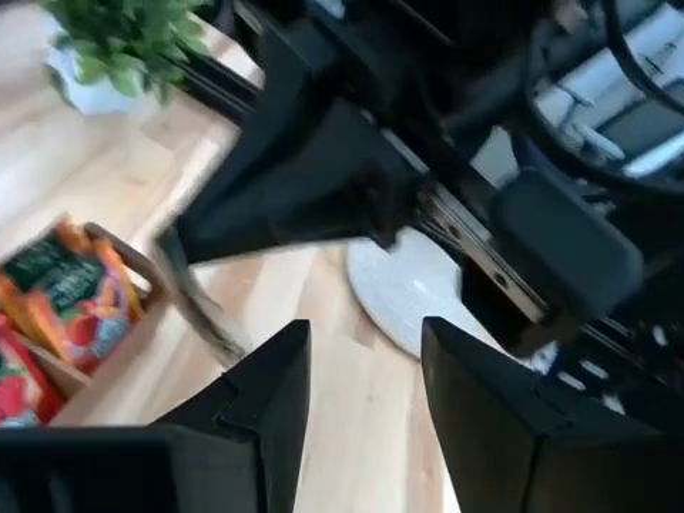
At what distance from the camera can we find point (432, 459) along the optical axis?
413 mm

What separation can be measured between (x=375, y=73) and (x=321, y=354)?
0.313 meters

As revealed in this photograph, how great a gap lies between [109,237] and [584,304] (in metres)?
0.279

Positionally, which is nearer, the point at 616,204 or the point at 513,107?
the point at 513,107

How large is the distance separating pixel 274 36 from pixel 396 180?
0.063 meters

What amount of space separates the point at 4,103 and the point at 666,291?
2.918 ft

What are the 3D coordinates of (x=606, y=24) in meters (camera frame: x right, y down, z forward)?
(0.092, -0.080, 0.162)

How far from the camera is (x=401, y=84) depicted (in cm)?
14.1

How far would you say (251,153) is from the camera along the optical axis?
0.487ft

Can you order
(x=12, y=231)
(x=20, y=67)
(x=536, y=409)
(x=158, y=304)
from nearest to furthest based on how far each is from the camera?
(x=536, y=409)
(x=158, y=304)
(x=12, y=231)
(x=20, y=67)

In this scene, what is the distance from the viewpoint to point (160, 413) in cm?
31.0

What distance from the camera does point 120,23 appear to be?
0.382 meters

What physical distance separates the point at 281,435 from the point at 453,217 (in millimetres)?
92

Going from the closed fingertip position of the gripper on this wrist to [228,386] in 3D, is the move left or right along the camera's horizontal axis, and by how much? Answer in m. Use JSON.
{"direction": "left", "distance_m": 0.024}

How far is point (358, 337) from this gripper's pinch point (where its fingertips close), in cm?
35.2

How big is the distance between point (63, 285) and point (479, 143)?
235 mm

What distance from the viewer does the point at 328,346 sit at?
42.8 cm

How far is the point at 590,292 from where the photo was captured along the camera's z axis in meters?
0.106

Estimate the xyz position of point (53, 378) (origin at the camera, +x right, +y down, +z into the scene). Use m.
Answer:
(-0.163, 0.069, 0.252)

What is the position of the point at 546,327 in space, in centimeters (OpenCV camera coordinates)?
(5.5, 1.9, 12.7)

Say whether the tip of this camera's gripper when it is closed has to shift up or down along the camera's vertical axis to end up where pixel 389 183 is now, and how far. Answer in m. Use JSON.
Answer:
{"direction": "up", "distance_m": 0.041}

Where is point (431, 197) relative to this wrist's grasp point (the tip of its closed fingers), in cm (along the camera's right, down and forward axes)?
(2.1, -3.9, 3.6)

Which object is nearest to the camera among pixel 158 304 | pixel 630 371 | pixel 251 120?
pixel 251 120

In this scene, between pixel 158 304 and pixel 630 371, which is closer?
pixel 158 304

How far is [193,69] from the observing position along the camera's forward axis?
55.8 cm

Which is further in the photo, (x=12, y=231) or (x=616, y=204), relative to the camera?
(x=616, y=204)

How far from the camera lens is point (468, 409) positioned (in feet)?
0.262
